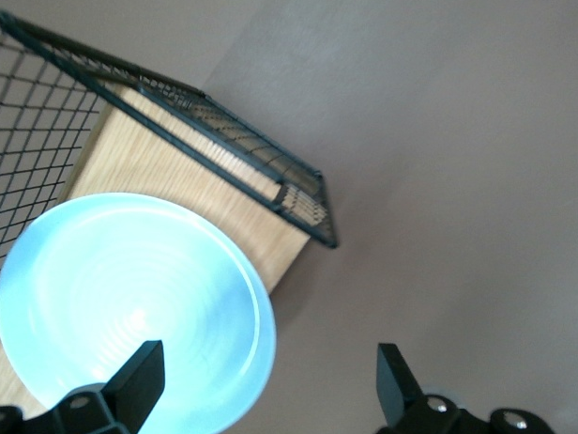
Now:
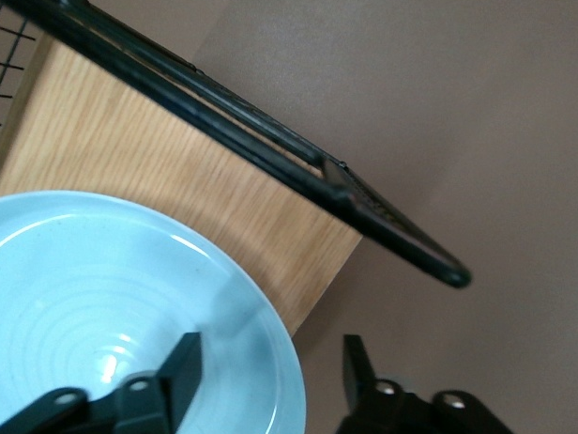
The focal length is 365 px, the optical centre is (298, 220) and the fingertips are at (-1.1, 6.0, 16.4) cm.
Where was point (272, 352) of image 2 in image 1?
[255, 302]
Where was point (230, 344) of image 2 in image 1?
[227, 296]
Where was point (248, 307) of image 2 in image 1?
[240, 271]
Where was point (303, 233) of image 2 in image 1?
[276, 225]
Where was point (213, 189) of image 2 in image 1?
[218, 194]
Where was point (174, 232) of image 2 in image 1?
[192, 220]
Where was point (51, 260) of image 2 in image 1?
[110, 237]
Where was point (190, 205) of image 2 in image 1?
[203, 203]
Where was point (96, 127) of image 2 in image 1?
[143, 151]
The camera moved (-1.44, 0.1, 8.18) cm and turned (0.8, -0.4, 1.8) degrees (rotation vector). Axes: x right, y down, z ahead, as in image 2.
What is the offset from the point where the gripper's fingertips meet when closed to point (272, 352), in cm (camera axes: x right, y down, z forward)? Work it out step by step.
In image 1: (255, 302)
Lens distortion: small
Corrected for the turn = (255, 302) rotated by (-0.8, 0.4, -1.8) degrees = (260, 309)
Parallax in y = 309 − 352 = -43 px
Pixels from centre = 309 − 220 = 89 px
Depth = (focal length × move down − pixels from centre × move ahead) ÷ parallax = (365 × 0.1 − 89 × 8.18) ÷ (-43) = (36.5 − 728.02) ÷ (-43) = -691.52 ÷ (-43) = 16.1 cm
Right of the camera = (x − centre x) × depth ÷ focal length = (272 − 298) × 16.1 ÷ 365 = -1.1 cm
Down from the camera = (y − centre y) × depth ÷ focal length = (352 − 220) × 16.1 ÷ 365 = 5.8 cm
From the fingertips = (right, down, depth) − fingertips = (-1.1, 5.8, 16.1) − (-1.1, 6.0, 16.4) = (0.0, -0.2, -0.3) cm
Between the fingers? yes
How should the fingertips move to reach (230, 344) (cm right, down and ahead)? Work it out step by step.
In image 1: (227, 296)
Lens distortion: small
Corrected for the turn = (227, 296) rotated by (-0.8, 0.4, -1.8) degrees = (232, 303)
Parallax in y = 303 − 344 = -41 px
Pixels from centre = 303 − 220 = 83 px
Depth = (focal length × move down − pixels from centre × move ahead) ÷ parallax = (365 × 0.1 − 83 × 8.18) ÷ (-41) = (36.5 − 678.94) ÷ (-41) = -642.44 ÷ (-41) = 15.7 cm
Right of the camera = (x − centre x) × depth ÷ focal length = (230 − 298) × 15.7 ÷ 365 = -2.9 cm
Down from the camera = (y − centre y) × depth ÷ focal length = (344 − 220) × 15.7 ÷ 365 = 5.3 cm
From the fingertips = (right, down, depth) − fingertips = (-2.9, 5.3, 15.7) − (-1.1, 6.0, 16.4) = (-1.8, -0.7, -0.7) cm
Between the fingers? yes
